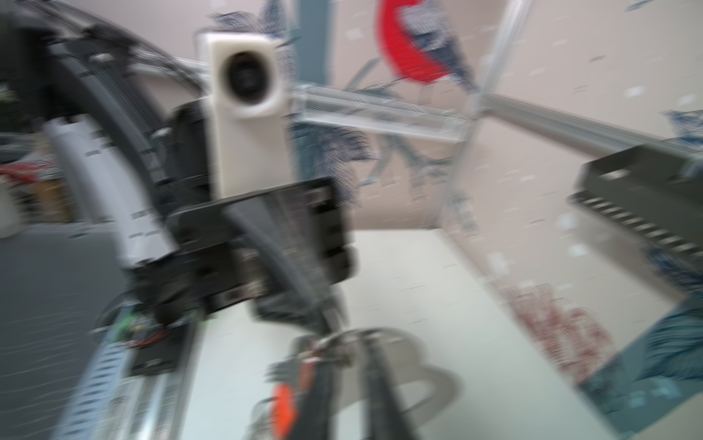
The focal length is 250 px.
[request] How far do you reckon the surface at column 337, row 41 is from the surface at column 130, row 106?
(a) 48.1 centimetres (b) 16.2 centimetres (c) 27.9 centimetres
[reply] (a) 48.1 centimetres
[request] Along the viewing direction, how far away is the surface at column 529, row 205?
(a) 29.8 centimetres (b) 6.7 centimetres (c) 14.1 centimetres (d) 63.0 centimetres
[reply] (d) 63.0 centimetres
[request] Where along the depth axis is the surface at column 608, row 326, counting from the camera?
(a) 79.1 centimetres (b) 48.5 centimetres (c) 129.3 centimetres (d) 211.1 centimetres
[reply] (b) 48.5 centimetres
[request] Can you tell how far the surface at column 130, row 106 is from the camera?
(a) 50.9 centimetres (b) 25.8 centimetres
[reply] (b) 25.8 centimetres
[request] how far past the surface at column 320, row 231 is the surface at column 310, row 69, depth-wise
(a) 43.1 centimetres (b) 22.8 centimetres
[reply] (a) 43.1 centimetres
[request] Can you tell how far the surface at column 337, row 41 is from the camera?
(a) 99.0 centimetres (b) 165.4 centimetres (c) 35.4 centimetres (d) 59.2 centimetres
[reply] (d) 59.2 centimetres
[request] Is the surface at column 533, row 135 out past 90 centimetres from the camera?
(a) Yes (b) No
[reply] (b) No
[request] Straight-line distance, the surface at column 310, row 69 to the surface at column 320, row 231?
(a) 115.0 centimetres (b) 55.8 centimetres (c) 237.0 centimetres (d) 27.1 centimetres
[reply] (b) 55.8 centimetres
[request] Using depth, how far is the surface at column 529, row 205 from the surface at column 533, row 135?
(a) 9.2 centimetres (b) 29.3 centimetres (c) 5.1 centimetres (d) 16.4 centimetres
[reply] (d) 16.4 centimetres
